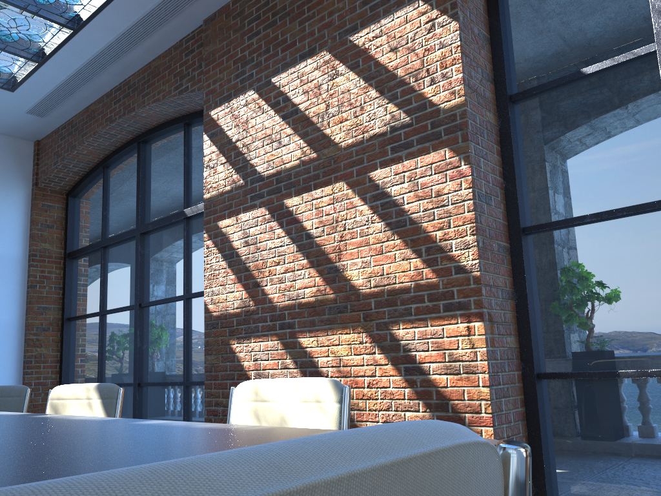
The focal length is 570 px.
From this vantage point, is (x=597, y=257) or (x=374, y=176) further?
(x=374, y=176)

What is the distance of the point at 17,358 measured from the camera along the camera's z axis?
22.7 ft

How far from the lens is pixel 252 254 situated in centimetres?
426

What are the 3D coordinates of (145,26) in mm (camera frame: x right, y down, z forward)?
(-1641, -2170, 5075)

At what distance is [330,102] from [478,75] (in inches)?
40.0

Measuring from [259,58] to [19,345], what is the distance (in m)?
4.85

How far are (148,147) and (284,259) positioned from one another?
3.21m

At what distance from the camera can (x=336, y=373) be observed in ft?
11.8

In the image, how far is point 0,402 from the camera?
3735 millimetres

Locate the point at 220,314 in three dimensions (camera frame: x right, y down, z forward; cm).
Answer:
(-86, 34, 445)

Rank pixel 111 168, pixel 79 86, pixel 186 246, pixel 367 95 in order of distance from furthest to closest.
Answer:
pixel 111 168
pixel 79 86
pixel 186 246
pixel 367 95

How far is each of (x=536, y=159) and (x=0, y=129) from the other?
6519 millimetres

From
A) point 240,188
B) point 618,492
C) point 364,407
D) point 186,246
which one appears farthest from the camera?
point 186,246

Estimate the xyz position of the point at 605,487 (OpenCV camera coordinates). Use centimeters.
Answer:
(141, 111, 293)

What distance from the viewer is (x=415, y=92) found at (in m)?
3.40

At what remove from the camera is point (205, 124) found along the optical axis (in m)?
4.84

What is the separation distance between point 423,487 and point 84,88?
6760 mm

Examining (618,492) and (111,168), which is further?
(111,168)

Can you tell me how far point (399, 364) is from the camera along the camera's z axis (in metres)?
3.28

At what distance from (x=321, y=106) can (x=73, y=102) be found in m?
3.84

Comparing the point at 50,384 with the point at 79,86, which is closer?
the point at 79,86

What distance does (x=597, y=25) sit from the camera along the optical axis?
3.19 m

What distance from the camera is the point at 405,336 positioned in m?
3.28
